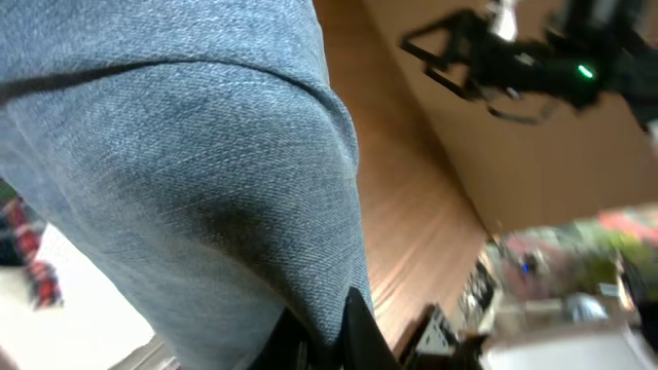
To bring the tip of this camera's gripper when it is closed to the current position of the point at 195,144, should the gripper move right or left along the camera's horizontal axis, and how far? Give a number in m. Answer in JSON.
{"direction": "left", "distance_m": 0.026}

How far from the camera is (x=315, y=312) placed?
7.2 centimetres

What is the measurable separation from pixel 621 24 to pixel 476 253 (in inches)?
25.72

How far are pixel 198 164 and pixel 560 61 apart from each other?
391mm

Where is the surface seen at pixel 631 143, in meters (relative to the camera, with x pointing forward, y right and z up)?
(0.672, 0.615, 0.087)

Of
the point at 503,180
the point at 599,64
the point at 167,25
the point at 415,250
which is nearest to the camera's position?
the point at 167,25

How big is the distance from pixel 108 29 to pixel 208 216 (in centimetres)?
4.2

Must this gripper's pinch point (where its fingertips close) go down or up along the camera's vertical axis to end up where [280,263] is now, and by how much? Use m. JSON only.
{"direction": "up", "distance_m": 0.017}

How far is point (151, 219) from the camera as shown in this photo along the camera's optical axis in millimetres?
75

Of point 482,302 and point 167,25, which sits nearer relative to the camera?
point 167,25

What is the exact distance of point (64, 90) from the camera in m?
0.069

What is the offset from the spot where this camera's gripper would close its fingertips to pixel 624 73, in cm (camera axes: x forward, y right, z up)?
(20.7, 27.1, 13.7)

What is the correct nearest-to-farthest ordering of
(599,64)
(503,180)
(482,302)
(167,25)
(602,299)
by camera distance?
(167,25), (599,64), (503,180), (602,299), (482,302)

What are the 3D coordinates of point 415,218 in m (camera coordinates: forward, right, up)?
(0.742, 0.191, -0.072)

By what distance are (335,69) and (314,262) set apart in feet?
2.296

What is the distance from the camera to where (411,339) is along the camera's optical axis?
61.4cm

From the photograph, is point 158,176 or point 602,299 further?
point 602,299

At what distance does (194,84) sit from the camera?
0.066m

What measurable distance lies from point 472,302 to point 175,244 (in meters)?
2.334

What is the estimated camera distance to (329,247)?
77 mm

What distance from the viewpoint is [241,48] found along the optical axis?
2.71 inches

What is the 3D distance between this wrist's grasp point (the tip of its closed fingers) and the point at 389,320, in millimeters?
550

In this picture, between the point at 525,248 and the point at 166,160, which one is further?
the point at 525,248

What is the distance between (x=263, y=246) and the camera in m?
0.071

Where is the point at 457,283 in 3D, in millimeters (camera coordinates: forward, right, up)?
(768, 294, -224)

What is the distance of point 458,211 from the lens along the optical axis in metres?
0.868

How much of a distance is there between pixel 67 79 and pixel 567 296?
2.610 meters
